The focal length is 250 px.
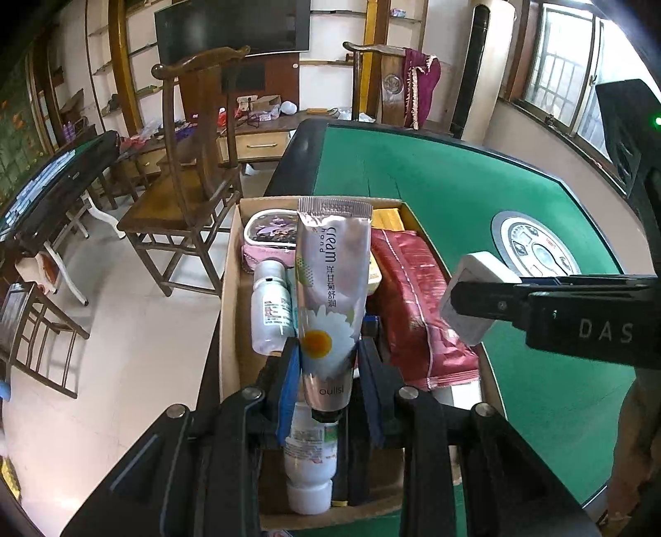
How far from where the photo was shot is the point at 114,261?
123.1 cm

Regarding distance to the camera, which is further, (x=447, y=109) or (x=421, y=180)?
(x=447, y=109)

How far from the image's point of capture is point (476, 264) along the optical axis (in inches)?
5.02

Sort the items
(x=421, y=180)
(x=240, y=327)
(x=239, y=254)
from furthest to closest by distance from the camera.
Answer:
(x=421, y=180), (x=239, y=254), (x=240, y=327)

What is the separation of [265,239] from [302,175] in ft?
0.683

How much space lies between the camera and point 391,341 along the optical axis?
169 mm

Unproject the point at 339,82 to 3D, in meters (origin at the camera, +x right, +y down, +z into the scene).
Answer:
(0.074, -1.625, 1.647)

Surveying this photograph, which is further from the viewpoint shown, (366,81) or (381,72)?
(366,81)

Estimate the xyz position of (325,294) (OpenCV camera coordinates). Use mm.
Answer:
(-2, 7, 113)

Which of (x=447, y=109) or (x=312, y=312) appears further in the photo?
(x=447, y=109)

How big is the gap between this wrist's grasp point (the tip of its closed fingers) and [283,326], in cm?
6.7

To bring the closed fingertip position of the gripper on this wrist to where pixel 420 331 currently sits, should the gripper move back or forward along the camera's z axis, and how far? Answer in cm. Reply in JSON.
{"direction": "forward", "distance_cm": 3.9}

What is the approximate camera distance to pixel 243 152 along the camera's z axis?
168.0 centimetres

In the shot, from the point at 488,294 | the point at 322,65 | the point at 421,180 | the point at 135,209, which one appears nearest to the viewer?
the point at 488,294

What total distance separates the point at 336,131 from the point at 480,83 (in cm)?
164.4

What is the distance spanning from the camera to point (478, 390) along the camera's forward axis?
16.9cm

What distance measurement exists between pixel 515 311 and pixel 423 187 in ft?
1.186

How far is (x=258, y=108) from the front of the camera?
5.359 ft

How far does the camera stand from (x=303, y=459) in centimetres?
12.3

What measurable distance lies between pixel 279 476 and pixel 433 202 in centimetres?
41.1

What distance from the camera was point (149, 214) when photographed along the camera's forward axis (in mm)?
750

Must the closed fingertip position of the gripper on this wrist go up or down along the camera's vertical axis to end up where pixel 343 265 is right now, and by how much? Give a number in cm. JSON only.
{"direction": "up", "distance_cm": 4.1}

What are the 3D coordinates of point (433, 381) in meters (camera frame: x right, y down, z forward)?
(0.073, 0.073, 0.158)

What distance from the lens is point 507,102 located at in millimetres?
1264

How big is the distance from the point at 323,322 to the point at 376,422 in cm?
5.3

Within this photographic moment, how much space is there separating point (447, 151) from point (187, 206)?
2.457 feet

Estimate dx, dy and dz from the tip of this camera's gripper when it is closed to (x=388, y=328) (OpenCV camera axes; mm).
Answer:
(42, 2, 48)
